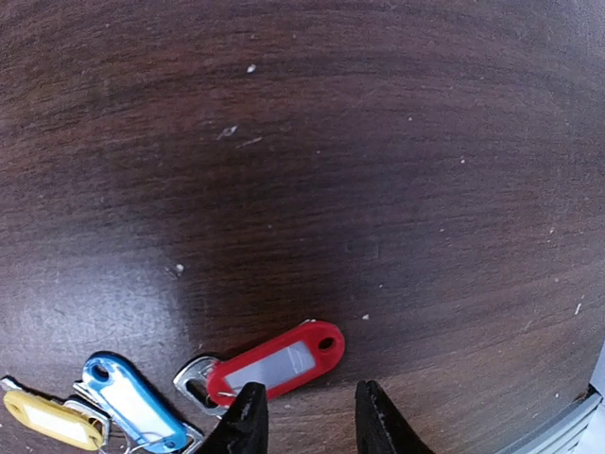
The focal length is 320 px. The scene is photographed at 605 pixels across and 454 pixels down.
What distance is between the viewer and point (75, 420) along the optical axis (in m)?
0.085

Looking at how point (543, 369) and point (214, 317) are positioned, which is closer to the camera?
point (214, 317)

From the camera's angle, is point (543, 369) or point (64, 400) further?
point (543, 369)

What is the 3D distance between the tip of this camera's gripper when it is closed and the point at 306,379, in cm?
1.0

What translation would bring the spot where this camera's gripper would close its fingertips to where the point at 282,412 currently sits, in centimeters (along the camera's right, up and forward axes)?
(-1.1, -1.6, 1.4)

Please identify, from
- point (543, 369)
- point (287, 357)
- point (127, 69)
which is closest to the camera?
point (127, 69)

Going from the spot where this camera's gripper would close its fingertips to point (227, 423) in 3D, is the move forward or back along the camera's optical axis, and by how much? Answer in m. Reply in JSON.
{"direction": "back", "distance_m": 0.024}

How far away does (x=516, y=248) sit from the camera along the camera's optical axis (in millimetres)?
116

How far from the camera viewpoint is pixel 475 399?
0.131m

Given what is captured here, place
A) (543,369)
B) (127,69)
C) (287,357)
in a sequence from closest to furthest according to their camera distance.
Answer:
(127,69)
(287,357)
(543,369)

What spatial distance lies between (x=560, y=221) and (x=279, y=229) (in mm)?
132

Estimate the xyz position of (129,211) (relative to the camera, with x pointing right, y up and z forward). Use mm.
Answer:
(-51, 4, 82)

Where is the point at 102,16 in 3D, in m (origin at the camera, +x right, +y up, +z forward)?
(-0.061, 0.062, 0.068)

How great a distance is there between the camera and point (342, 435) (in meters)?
0.116

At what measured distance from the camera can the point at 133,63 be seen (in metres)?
0.074

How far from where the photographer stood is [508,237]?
0.371 ft

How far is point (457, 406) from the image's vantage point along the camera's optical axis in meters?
0.128

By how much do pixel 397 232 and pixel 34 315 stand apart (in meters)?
0.128

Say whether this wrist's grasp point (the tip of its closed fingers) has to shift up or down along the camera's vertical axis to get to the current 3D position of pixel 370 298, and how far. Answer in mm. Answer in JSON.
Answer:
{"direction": "up", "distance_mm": 30}

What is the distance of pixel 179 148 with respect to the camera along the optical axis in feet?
0.270

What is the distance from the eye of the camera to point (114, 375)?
0.088 m

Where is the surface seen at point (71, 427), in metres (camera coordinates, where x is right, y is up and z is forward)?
(-0.093, -0.081, 0.086)

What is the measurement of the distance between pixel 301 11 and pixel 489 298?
12.7cm

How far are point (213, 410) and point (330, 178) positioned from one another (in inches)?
3.54

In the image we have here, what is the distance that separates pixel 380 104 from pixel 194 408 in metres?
0.120

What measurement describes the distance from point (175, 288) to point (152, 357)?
1.10 inches
